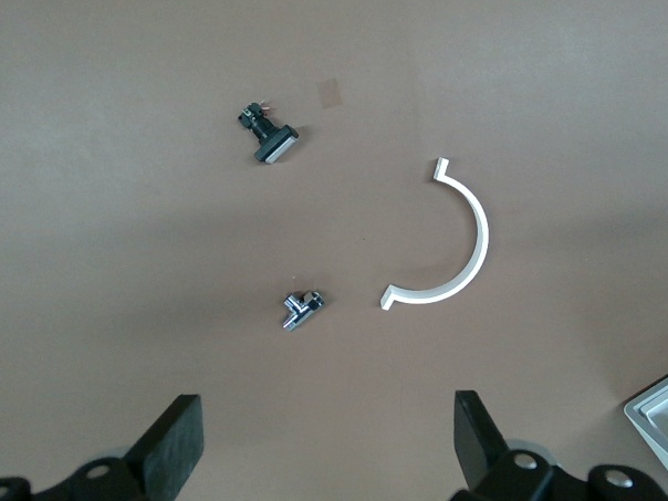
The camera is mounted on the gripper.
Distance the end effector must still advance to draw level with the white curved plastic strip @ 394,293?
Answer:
About 358 mm
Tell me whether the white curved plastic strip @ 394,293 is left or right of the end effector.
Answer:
Right
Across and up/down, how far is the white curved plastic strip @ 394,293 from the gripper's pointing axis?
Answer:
Right 55 mm; down 34 mm
